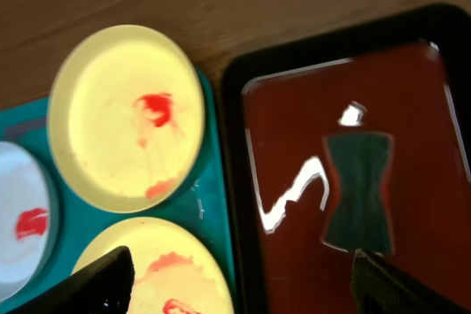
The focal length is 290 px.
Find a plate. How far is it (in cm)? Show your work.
Position in the image: (126, 115)
Opposite edges: (126, 26), (126, 211)
Span in pixels = 211 - 26 = 185 px
Actual span ~ 18.5 cm
Depth = focal length * actual span / span in pixels = 290 * 18.5 / 185 = 29.0 cm
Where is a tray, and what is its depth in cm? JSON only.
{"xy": [195, 209], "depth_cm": 28.1}
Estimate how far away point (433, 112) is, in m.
0.225
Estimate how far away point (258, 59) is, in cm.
24.5
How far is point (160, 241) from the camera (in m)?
0.280
